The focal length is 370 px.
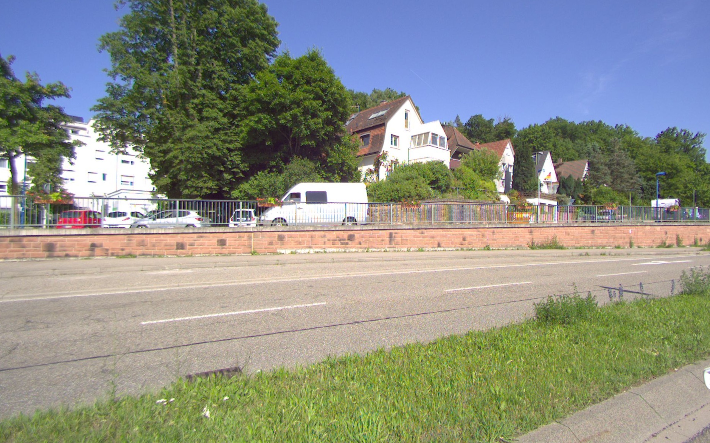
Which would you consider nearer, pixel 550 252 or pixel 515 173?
pixel 550 252

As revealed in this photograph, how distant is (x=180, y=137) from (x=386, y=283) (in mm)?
22276

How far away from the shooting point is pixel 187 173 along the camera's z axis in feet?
87.3

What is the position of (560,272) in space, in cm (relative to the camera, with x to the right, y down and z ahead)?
(617, 147, 1108)

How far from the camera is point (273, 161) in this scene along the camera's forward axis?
28.7 metres

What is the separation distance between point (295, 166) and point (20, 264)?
15178 mm

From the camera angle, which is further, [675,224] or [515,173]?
[515,173]

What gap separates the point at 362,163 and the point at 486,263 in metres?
23.6

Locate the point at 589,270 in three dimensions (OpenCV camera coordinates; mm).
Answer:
(7388, 1475, 11595)

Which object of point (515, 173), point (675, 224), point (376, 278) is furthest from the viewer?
point (515, 173)

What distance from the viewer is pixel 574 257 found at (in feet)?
51.3

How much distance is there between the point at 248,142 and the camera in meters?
29.5

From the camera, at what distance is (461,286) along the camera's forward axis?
328 inches

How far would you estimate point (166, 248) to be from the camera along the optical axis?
13.7 m

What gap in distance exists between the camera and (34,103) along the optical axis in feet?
46.5

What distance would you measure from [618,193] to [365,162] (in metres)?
63.4

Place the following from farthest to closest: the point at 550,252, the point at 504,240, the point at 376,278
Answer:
1. the point at 504,240
2. the point at 550,252
3. the point at 376,278

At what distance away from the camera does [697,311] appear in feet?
18.1

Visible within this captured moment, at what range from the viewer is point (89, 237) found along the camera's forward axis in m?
12.6

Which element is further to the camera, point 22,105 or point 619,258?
point 619,258

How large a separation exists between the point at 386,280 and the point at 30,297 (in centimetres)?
705

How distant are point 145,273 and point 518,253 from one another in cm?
1425

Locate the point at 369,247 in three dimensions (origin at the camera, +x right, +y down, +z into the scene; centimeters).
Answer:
(66, 116, 1716)
